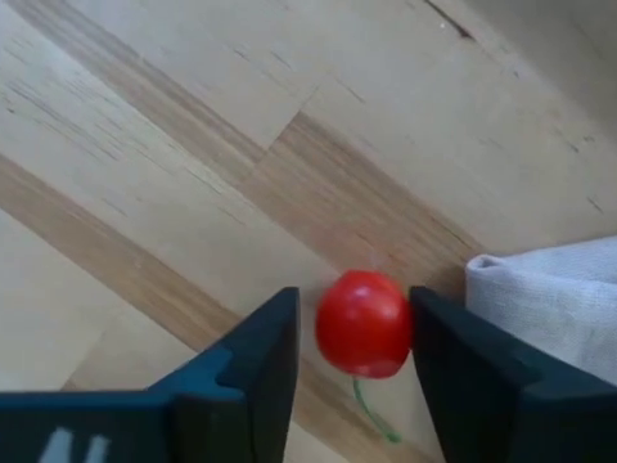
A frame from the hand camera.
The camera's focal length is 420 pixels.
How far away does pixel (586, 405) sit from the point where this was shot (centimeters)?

4.3

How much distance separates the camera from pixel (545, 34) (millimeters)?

97

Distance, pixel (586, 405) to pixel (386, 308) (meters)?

0.054

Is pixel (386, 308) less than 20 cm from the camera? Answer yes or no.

yes

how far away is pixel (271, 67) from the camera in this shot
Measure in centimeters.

9.7

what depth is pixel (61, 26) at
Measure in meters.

0.093

